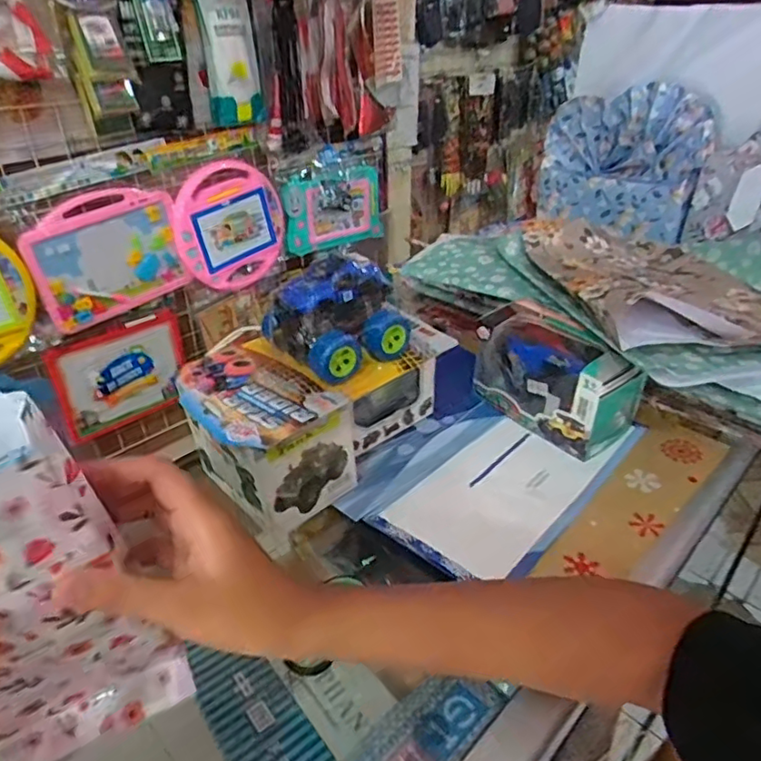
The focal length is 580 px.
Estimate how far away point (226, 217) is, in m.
1.299
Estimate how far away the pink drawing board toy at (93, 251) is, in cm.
115.6
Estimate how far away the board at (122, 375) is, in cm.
129.1
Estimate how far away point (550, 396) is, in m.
0.498
